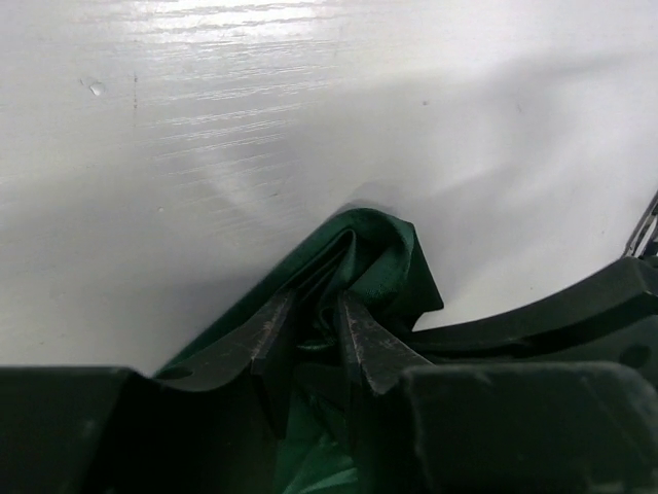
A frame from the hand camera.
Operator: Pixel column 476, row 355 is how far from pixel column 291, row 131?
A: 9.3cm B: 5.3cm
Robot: A: 9.3cm
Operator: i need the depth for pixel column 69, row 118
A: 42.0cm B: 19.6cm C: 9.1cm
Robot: C: 9.1cm
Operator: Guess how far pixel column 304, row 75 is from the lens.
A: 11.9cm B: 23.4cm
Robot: A: 11.9cm
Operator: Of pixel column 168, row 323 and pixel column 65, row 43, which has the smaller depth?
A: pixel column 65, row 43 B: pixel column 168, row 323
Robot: A: pixel column 65, row 43
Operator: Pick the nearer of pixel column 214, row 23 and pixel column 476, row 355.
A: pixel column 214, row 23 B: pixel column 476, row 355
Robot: A: pixel column 214, row 23
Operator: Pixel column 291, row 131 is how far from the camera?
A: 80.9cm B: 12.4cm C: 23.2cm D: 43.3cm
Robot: B: 12.4cm
